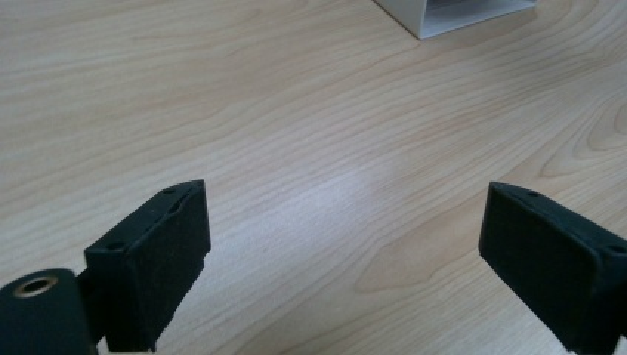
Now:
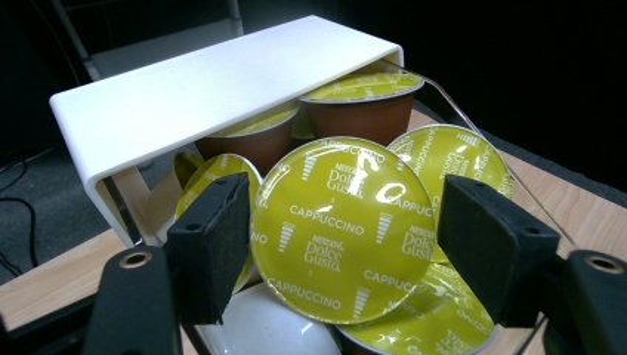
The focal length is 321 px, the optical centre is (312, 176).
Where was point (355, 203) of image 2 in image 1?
out of view
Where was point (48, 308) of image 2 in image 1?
out of view
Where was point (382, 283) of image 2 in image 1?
out of view
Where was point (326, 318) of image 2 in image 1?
out of view
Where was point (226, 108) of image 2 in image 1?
out of view
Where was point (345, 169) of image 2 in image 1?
out of view
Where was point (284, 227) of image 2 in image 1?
out of view
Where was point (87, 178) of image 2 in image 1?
out of view
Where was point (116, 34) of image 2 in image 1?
out of view
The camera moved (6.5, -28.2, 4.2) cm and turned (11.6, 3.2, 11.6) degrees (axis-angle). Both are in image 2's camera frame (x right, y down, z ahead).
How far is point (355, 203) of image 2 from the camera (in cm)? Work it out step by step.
In image 1: out of view, so can't triangulate
Estimated depth ≈ 8.0 cm
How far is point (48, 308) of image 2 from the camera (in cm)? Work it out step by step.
In image 1: out of view, so can't triangulate
Estimated depth ≈ 32.0 cm
